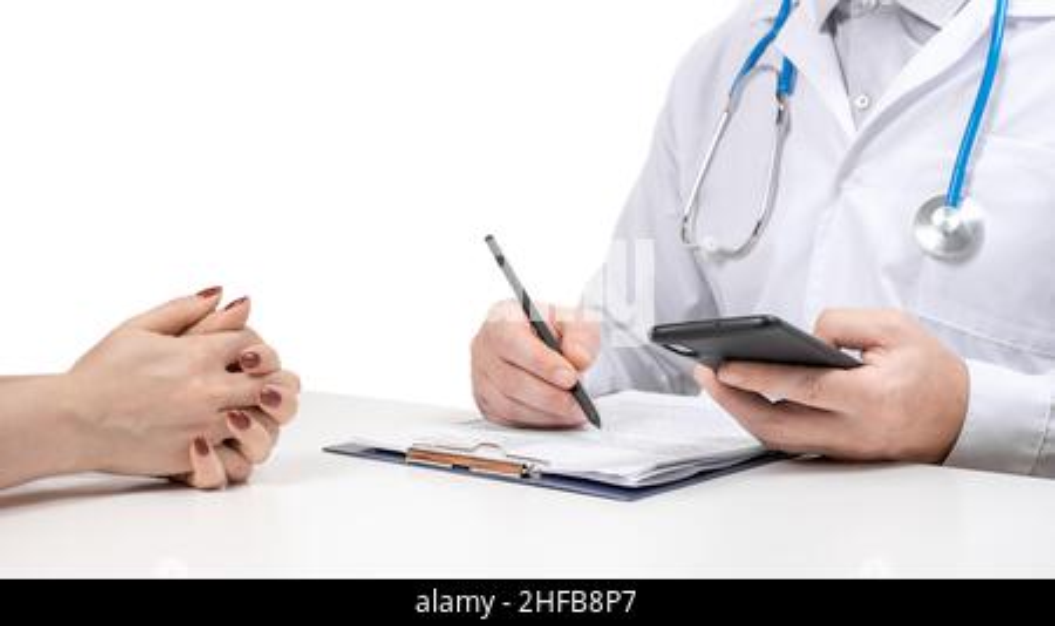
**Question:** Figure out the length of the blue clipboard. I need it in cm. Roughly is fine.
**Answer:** 29

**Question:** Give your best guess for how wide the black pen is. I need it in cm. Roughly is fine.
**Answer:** 1

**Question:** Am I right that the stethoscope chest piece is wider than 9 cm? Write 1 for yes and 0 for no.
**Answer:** 0

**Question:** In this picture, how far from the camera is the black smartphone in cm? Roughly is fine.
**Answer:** 112

